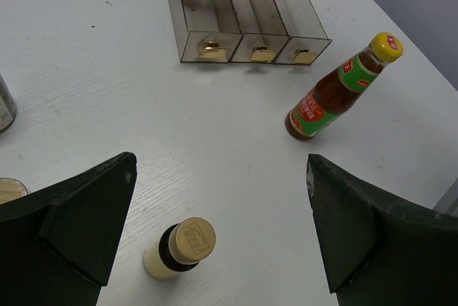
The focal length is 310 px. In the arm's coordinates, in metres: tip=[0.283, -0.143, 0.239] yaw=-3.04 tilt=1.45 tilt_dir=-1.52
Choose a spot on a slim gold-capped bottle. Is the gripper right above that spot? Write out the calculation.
Slim gold-capped bottle: pixel (182, 246)
Where the gripper would land: (157, 245)
Error right in the picture: about -0.001 m
Error up in the picture: about -0.027 m
Picture right, in the arm's axes = (cos(yaw), sin(yaw)) = (cos(-3.04), sin(-3.04)) = (-0.995, -0.101)
Picture up, in the arm's axes = (-sin(yaw), cos(yaw)) = (0.101, -0.995)
Move = error right * picture right + error up * picture up = -0.001 * (-0.995, -0.101) + (-0.027) * (0.101, -0.995) = (-0.002, 0.027) m
Goal = tip + move = (0.283, -0.143) + (-0.002, 0.027) = (0.281, -0.116) m
Length of the move = sqrt((-0.002)^2 + 0.027^2) = 0.027 m
Lined up (within 0.02 m)? 0.027 >= 0.02, so no
